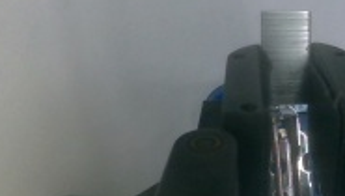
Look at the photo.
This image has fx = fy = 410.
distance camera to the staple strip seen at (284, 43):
9.9 cm.
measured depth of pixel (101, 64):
19.0 cm.
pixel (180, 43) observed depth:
18.3 cm.
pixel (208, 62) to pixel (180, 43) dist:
1.5 cm.
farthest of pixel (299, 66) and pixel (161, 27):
Pixel (161, 27).
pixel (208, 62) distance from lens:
18.2 cm.
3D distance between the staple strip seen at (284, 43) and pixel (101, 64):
10.9 cm.
